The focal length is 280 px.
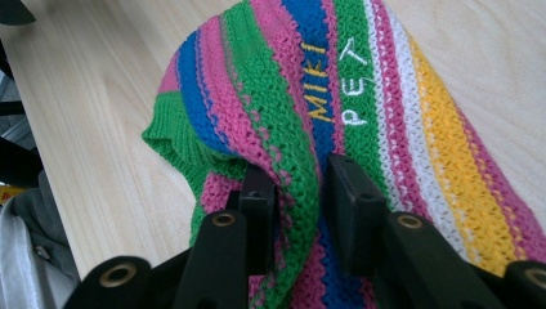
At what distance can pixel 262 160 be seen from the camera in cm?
8.5

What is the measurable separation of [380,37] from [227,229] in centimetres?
9.6

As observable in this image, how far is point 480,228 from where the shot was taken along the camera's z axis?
8.0cm

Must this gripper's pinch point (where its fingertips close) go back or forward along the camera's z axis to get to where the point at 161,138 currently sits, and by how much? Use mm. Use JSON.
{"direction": "forward", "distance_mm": 21}

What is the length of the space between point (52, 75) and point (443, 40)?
0.269m

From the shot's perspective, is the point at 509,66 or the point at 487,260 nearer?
the point at 487,260

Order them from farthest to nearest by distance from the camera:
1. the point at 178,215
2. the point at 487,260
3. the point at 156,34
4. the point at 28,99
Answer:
1. the point at 28,99
2. the point at 156,34
3. the point at 178,215
4. the point at 487,260

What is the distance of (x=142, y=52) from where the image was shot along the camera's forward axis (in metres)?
0.195

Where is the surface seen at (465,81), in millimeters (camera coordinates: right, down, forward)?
(90, -34, 128)

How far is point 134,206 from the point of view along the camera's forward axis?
16.4cm

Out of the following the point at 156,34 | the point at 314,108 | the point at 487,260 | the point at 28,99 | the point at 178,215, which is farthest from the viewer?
the point at 28,99

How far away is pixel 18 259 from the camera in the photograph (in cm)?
25.3

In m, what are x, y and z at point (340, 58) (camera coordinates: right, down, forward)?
(0.028, -0.039, 0.113)

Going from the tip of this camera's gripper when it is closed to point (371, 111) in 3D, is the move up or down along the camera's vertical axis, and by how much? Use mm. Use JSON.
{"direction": "up", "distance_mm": 25}

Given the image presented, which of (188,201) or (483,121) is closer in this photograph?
(483,121)

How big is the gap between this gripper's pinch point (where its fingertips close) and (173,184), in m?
0.082

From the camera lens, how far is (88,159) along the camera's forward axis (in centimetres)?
18.4

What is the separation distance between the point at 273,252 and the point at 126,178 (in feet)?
0.422

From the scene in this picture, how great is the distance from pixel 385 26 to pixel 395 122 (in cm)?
4.3

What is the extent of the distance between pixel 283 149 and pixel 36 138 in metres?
0.212

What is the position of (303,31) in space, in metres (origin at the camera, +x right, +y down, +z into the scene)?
(0.013, -0.050, 0.112)

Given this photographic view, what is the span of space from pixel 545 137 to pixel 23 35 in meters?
0.365

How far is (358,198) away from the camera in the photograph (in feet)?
0.232

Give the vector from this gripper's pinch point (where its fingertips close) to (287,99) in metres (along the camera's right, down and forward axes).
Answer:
(-0.004, -0.027, -0.019)

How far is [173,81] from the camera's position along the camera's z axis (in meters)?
0.119

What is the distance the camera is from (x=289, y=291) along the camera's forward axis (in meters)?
0.086
